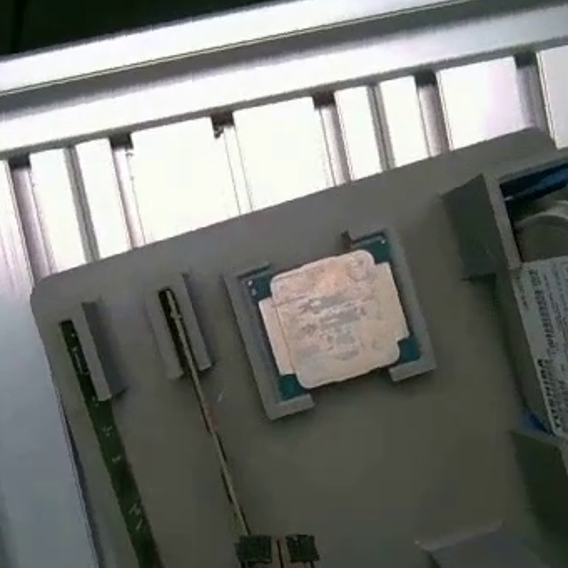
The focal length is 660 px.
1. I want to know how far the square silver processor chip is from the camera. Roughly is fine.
Roughly 0.24 m from the viewpoint.
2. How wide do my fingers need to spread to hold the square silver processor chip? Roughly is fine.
Just about 0.05 m.
